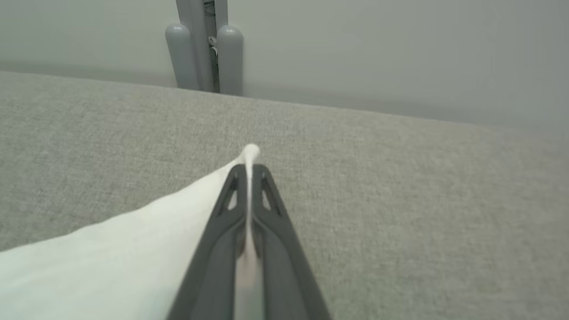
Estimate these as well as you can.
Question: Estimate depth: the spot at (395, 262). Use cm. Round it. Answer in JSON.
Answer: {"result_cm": 13}

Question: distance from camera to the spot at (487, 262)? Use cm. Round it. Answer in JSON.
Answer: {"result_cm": 14}

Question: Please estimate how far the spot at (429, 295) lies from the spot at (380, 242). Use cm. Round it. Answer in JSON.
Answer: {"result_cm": 3}

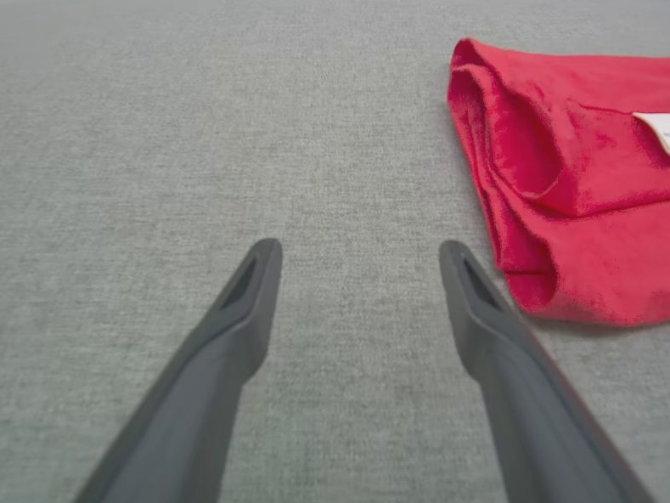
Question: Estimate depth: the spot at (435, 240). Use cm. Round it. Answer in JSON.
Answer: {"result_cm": 14}

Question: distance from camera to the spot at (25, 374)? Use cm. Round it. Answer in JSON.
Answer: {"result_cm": 13}

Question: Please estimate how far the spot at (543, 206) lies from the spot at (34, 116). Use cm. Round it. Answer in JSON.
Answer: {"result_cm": 23}

